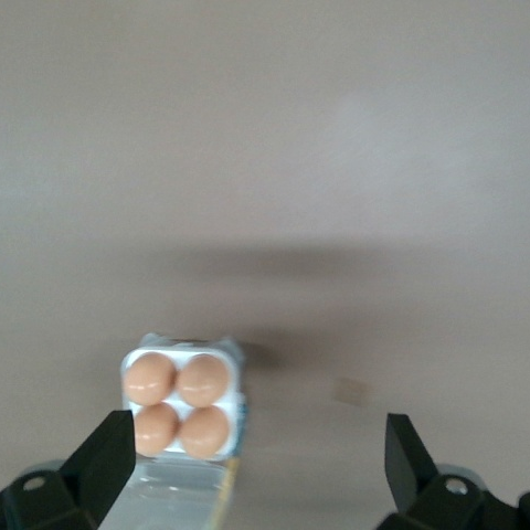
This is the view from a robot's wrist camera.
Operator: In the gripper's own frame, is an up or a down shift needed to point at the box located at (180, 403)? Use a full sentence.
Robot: In the gripper's frame, the vertical direction toward the box located at (180, 403) is down.
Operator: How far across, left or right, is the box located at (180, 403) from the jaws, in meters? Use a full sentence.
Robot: Seen from the wrist camera, the box located at (180, 403) is offset from the fingertips by 0.085 meters left.
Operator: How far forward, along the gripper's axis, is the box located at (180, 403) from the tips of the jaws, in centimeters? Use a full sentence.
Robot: For the fingertips to be even with the box located at (180, 403), the arm must advance 20.0 centimeters.
